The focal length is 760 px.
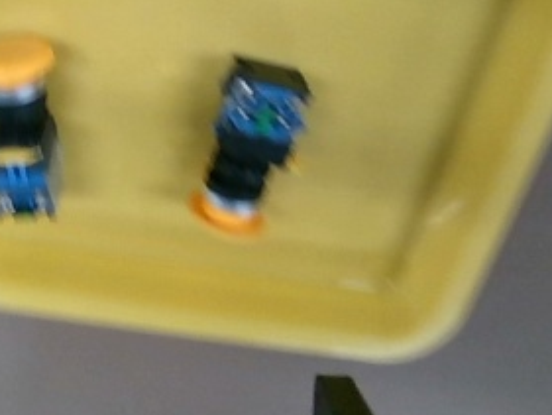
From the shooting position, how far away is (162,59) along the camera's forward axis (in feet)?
1.126

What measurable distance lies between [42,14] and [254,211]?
5.22 inches

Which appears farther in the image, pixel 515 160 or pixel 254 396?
pixel 254 396

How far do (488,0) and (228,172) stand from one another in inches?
5.40

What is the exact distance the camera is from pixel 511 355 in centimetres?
47.2

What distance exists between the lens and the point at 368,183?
1.295ft

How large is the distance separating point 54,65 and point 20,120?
0.125ft

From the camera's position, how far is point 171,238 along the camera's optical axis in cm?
40.0

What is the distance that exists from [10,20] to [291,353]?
246 mm

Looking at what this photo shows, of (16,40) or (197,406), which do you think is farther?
(197,406)

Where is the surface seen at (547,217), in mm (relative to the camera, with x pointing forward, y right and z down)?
(419, 136, 3)

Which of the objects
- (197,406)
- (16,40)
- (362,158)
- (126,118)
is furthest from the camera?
(197,406)

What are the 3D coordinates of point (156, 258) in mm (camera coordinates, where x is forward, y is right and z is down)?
(404, -64, 27)

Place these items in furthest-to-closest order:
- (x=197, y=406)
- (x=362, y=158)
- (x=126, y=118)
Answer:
(x=197, y=406), (x=362, y=158), (x=126, y=118)

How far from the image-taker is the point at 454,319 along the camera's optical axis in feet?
1.340

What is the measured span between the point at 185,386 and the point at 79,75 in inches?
8.19

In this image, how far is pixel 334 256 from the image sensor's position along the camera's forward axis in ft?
1.373

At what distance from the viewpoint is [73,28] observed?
0.329 metres

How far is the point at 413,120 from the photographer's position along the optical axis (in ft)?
1.235

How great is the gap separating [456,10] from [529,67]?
0.128ft

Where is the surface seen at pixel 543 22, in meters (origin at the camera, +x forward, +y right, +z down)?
(0.332, 0.110, -0.078)

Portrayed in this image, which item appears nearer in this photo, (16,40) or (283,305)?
(16,40)

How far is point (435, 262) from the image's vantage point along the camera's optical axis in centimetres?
40.2
